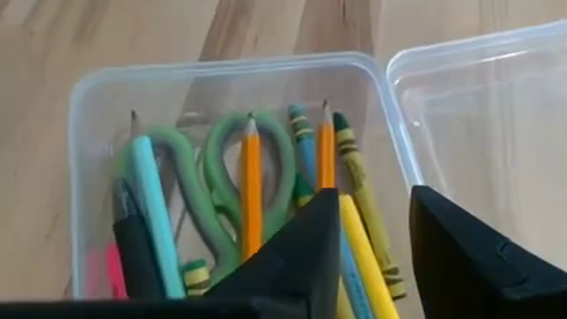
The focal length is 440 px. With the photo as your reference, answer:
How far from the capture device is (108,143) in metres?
0.19

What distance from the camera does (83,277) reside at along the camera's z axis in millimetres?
172

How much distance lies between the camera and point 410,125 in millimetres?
222

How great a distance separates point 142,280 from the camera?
154mm

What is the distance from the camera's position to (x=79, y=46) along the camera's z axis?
0.674ft

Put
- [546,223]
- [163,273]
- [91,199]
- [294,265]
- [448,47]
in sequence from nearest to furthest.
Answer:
[294,265] → [163,273] → [91,199] → [546,223] → [448,47]

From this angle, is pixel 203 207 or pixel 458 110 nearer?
pixel 203 207

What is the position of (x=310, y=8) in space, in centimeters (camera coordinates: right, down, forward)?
(1.5, -8.3, 23.7)

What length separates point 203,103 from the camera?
0.20m

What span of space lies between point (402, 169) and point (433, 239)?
0.13m

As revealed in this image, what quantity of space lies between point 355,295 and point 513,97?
0.509ft

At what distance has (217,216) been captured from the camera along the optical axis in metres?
0.17

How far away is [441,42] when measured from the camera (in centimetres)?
24.6

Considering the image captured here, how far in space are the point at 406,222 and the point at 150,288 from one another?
4.40 inches

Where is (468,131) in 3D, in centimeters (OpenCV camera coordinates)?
(10.1, -1.5, 22.8)

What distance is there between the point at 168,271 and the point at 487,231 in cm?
11.3

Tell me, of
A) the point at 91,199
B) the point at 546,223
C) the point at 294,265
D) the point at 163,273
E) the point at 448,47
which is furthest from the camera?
the point at 448,47

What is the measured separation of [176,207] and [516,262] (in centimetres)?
13.7

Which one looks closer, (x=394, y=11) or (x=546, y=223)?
(x=546, y=223)

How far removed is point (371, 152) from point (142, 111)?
105 mm

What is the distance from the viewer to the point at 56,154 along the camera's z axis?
0.19 meters

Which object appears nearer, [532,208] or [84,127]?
[84,127]

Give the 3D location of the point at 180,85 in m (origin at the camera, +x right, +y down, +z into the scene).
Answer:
(-0.046, -0.034, 0.204)
